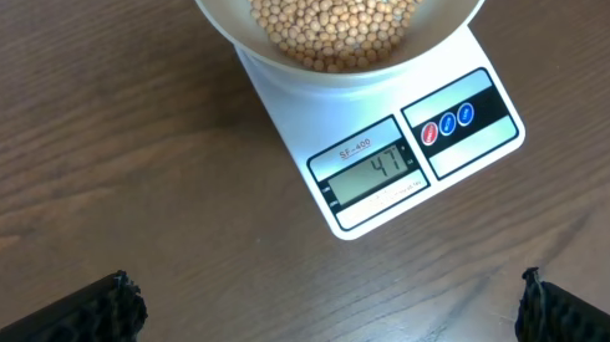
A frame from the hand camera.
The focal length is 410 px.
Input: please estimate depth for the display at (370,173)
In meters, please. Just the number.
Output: 0.269
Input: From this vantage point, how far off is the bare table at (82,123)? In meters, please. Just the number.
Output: 0.307
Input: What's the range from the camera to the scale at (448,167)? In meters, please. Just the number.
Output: 0.268
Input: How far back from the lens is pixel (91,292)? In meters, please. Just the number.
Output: 0.086
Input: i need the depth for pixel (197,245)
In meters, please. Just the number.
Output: 0.289
